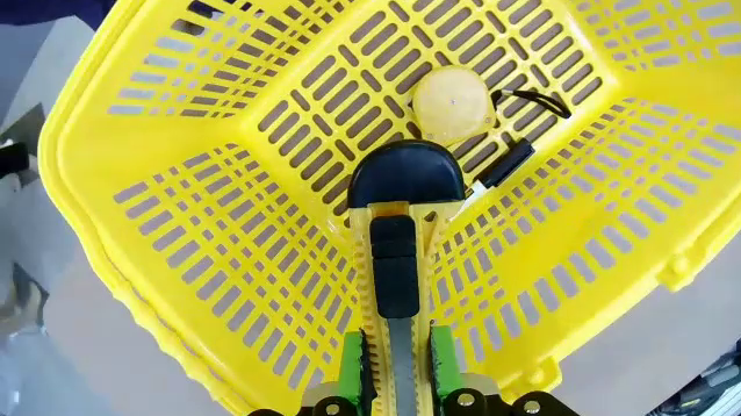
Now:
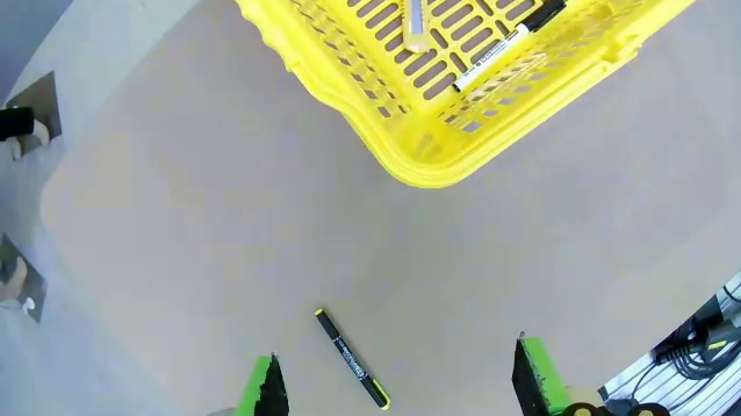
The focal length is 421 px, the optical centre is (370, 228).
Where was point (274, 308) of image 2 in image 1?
out of view
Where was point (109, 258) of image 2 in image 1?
[115, 371]
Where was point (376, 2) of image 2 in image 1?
[319, 160]
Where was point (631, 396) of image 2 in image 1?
out of view
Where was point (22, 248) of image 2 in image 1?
[33, 272]
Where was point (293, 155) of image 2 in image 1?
hidden
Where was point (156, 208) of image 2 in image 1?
[147, 339]
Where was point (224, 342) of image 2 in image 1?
out of view
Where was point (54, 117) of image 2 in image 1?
hidden
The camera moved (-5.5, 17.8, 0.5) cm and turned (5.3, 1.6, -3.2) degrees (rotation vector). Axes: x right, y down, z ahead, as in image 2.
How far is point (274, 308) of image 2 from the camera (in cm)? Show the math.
In image 1: out of view, so can't triangulate
Estimated depth: about 42.3 cm
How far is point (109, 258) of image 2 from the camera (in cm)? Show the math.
In image 1: (115, 371)
Lens distortion: too large to triangulate
Estimated depth: about 43.5 cm
